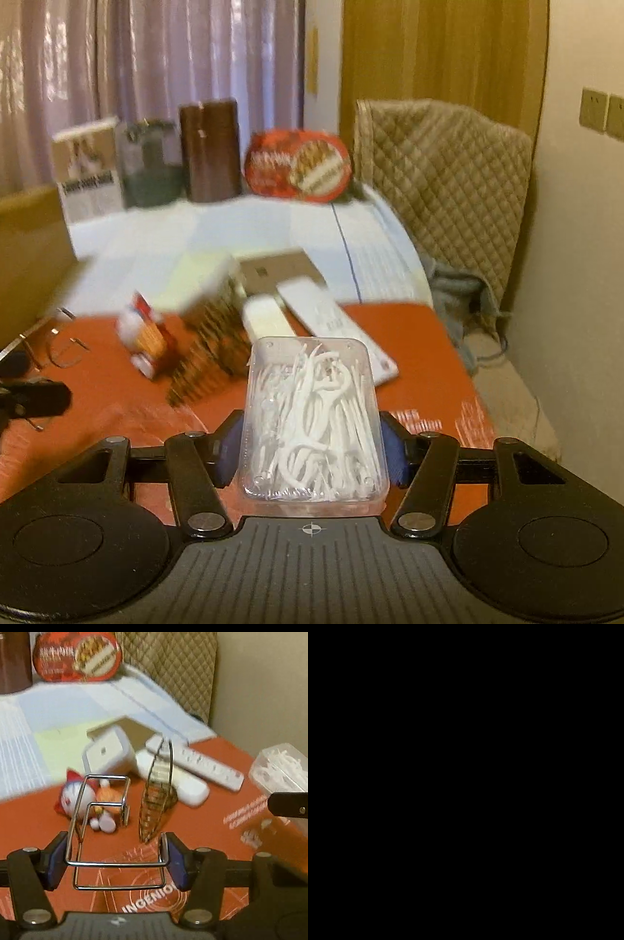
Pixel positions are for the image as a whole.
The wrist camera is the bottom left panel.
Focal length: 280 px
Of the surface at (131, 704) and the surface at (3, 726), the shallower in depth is the surface at (3, 726).
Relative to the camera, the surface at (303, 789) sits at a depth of 210 mm.
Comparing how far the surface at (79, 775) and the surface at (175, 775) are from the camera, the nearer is the surface at (79, 775).
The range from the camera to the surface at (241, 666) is 884 mm.
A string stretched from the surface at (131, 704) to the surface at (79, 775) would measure 291 mm.
